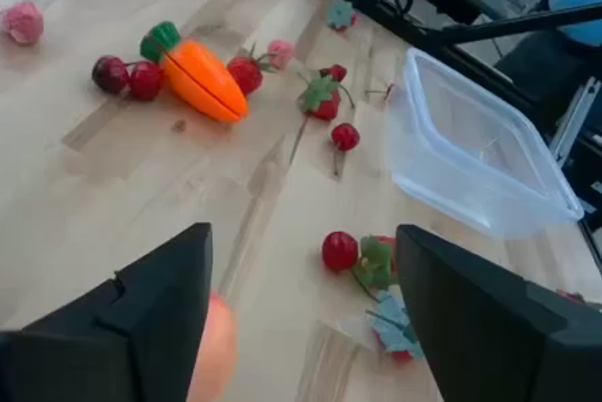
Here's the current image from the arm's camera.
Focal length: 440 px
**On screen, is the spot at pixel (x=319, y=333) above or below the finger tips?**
below

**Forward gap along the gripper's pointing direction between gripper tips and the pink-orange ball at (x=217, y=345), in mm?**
around 55 mm

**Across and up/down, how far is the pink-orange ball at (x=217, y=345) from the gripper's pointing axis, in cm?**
left 3.1 cm, down 8.2 cm

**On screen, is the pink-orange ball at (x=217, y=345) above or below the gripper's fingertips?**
below

